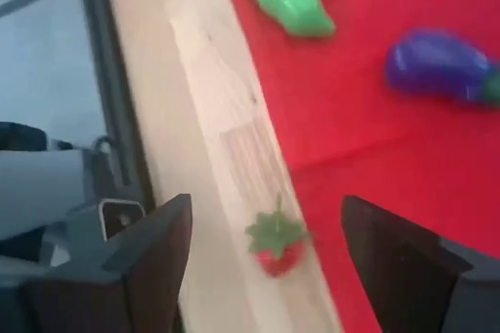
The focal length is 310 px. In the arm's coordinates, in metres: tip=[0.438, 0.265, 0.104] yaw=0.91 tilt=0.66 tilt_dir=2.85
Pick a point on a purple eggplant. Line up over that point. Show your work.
Purple eggplant: at (434, 65)
Spot straight below the gripper: (302, 223)
Error right in the image ~ 0.086 m
Error up in the image ~ 0.092 m
Image right, in the arm's axes = (cos(yaw), sin(yaw)) = (cos(0.91), sin(0.91)) = (0.614, 0.790)
Image up, in the arm's axes = (-sin(yaw), cos(yaw)) = (-0.790, 0.614)
Move = error right * image right + error up * image up = 0.086 * (0.614, 0.790) + 0.092 * (-0.790, 0.614) = (-0.020, 0.124) m
Target = tip + move = (0.438, 0.265) + (-0.020, 0.124) = (0.418, 0.389) m
Distance to move = sqrt((-0.020)**2 + 0.124**2) = 0.126 m
Already lined up (within 0.02 m)? 0.126 >= 0.02, so no
